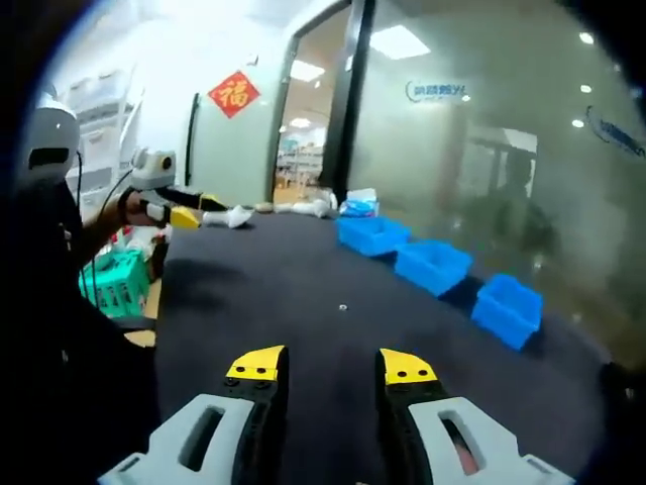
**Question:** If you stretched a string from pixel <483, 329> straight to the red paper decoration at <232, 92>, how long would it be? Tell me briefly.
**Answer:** About 197.2 cm apart.

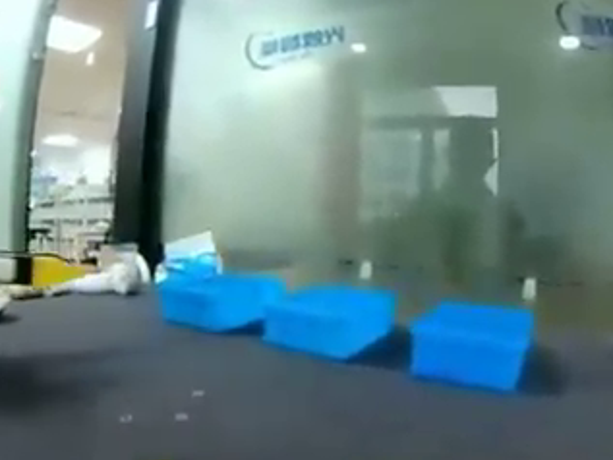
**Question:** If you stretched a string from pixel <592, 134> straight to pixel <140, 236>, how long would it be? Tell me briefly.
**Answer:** About 101.8 cm apart.

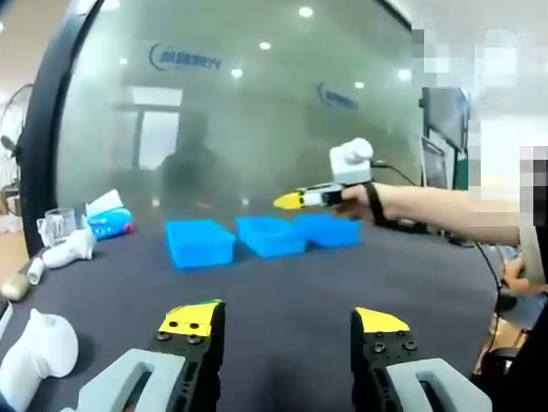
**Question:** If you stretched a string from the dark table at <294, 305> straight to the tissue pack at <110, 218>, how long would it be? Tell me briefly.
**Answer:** About 49.3 cm apart.

